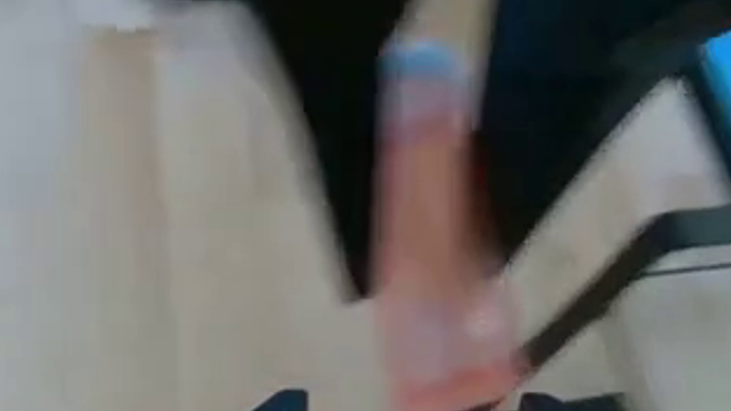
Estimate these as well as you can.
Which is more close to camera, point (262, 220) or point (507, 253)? Closer: point (507, 253)
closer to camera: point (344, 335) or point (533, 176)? Point (533, 176) is nearer.
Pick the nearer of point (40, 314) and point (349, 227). The nearer one is point (349, 227).
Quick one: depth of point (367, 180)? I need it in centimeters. Roughly 12.0 centimeters from the viewpoint.
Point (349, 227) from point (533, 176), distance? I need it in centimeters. About 3.2 centimeters apart.
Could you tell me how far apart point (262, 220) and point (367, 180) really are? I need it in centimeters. Straight line: 26.7 centimeters.
